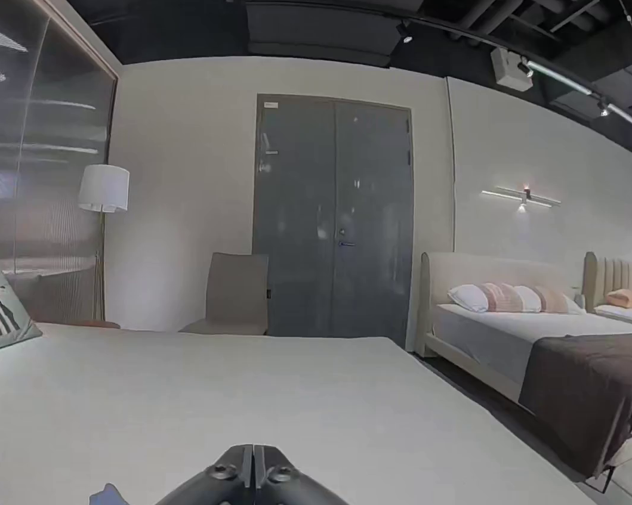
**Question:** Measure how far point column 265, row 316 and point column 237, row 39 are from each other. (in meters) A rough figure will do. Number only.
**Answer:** 2.7

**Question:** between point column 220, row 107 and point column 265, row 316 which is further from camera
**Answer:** point column 220, row 107

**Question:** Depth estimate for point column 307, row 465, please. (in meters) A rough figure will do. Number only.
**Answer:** 0.5

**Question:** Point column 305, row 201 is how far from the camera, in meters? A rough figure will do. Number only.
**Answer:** 3.0

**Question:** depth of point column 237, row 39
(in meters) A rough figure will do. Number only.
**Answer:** 2.9

